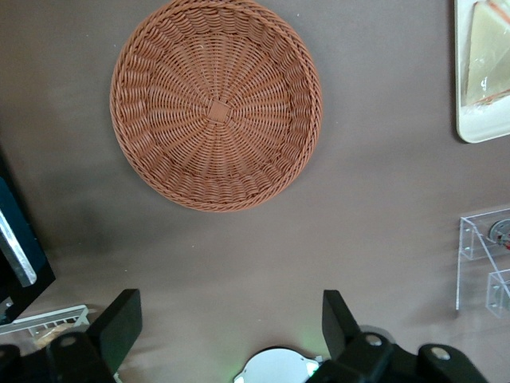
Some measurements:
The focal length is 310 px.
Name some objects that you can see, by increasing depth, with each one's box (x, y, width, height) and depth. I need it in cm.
- brown wicker basket: [110, 0, 212, 211], 46.1 cm
- wrapped sandwich: [465, 0, 45, 105], 47.7 cm
- white tray: [455, 0, 55, 143], 50.6 cm
- clear acrylic holder: [456, 208, 54, 110], 60.8 cm

